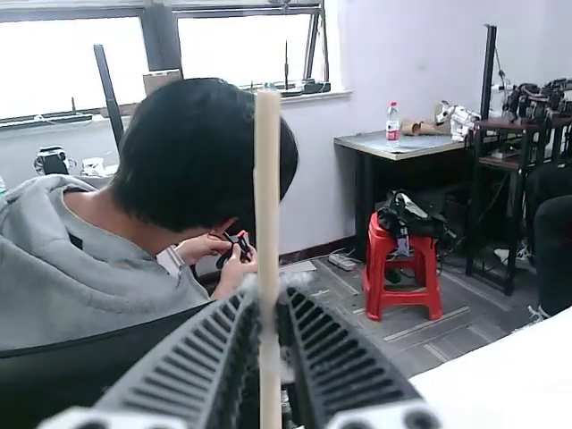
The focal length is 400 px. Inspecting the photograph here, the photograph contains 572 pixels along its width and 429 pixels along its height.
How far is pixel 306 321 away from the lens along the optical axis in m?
0.110

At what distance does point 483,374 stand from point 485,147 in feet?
5.598

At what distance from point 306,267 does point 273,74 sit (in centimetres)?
114.6

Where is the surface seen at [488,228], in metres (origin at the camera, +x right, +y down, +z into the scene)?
(1.094, 0.072, 2.199)

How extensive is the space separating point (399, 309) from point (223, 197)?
1671mm

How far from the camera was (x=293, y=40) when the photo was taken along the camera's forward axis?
7.486 feet

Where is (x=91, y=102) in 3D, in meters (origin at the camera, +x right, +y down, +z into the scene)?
(-0.951, -0.550, 1.976)

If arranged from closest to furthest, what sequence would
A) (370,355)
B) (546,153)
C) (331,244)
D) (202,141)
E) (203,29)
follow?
(370,355), (202,141), (546,153), (203,29), (331,244)

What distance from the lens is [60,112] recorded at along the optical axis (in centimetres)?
194.5

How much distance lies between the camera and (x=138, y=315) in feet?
1.503

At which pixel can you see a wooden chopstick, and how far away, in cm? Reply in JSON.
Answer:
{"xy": [267, 179], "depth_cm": 11.2}

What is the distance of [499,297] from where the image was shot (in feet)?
6.404

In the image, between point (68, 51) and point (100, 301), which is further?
point (68, 51)

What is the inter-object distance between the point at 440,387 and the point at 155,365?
0.528m

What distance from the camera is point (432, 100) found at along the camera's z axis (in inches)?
100.57

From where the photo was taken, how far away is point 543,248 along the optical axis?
1468 mm

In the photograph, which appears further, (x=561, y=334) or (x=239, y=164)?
(x=561, y=334)

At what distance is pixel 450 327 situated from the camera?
5.829 feet
